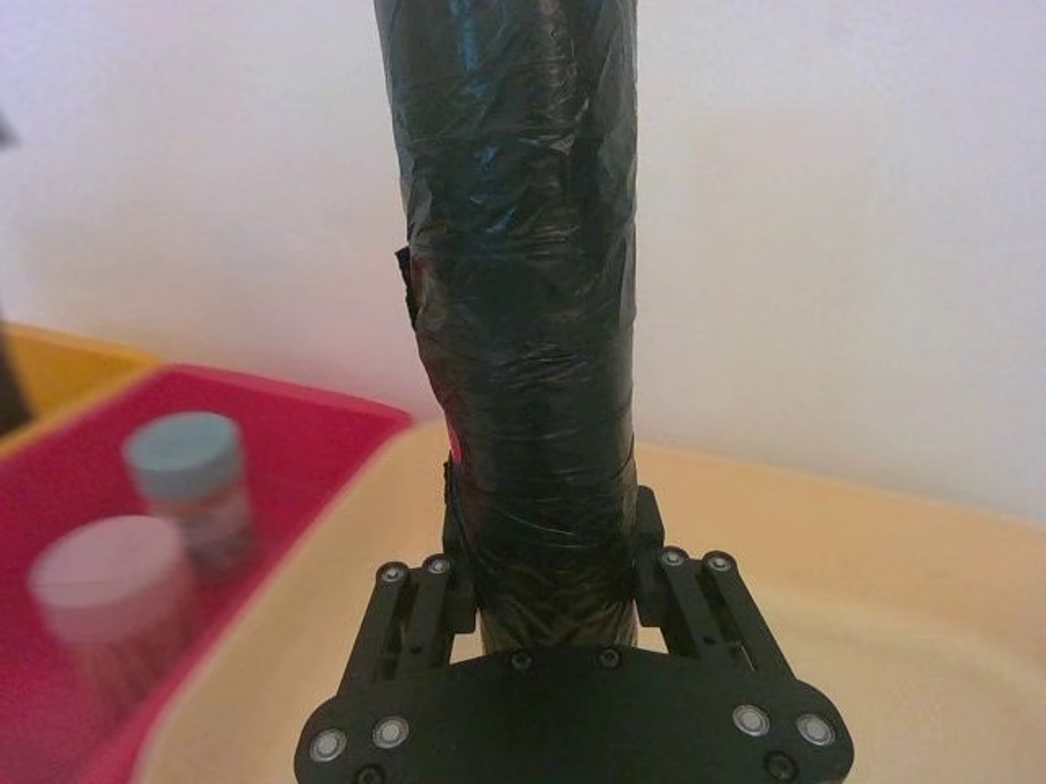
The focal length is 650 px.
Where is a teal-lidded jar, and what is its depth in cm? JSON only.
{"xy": [187, 461], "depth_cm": 30.2}
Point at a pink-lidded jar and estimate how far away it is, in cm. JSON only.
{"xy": [110, 587], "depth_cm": 23.5}
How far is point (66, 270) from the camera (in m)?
0.456
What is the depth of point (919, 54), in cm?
24.5
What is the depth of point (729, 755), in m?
0.094
